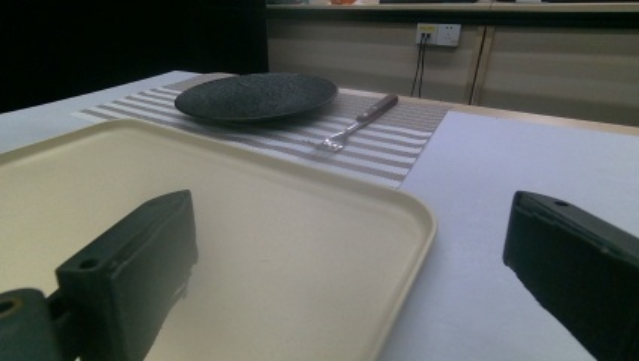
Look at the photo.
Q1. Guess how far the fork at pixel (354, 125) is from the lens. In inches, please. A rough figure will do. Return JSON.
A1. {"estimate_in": 14}

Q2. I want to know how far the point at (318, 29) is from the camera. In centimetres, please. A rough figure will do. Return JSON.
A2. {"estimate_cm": 153}

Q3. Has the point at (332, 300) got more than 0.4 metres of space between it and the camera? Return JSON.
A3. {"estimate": false}

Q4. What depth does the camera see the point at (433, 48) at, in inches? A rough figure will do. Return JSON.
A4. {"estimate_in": 55}

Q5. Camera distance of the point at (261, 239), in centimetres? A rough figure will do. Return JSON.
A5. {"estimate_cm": 21}

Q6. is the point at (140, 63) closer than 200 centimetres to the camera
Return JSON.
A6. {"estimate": true}

